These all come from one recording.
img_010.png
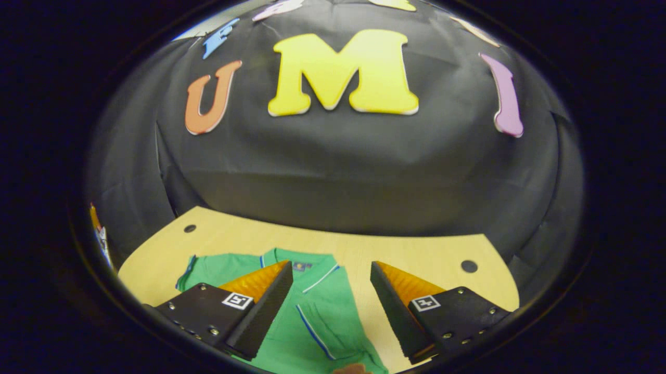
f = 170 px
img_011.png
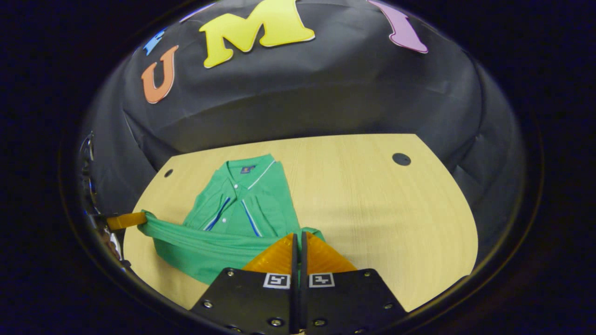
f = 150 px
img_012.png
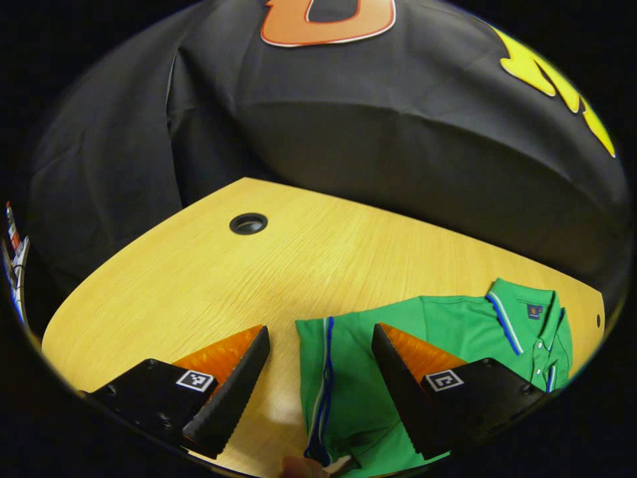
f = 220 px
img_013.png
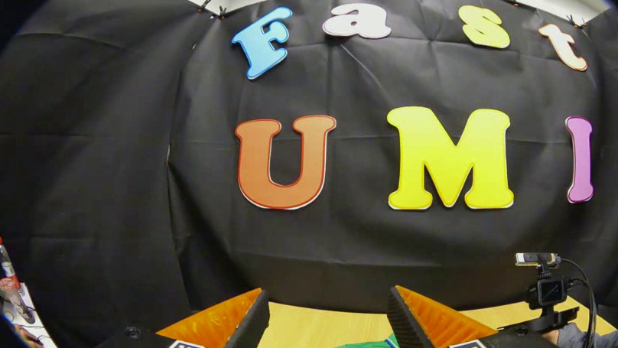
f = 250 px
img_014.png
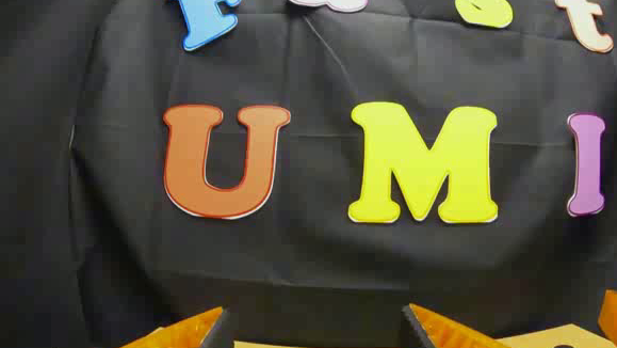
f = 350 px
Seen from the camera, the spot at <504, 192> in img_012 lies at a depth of 22.5 centimeters.
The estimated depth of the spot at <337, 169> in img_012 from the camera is 34.0 centimeters.
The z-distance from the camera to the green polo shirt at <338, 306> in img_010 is 22.5 centimeters.
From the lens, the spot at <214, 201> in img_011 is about 29.9 centimeters away.
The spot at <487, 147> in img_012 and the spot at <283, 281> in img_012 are 33.7 centimeters apart.
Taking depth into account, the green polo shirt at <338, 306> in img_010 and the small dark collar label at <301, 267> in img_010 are 14.0 centimeters apart.
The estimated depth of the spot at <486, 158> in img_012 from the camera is 21.3 centimeters.
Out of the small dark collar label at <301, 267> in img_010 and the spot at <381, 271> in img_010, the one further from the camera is the small dark collar label at <301, 267> in img_010.
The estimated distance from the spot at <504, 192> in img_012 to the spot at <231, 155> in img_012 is 52.8 centimeters.
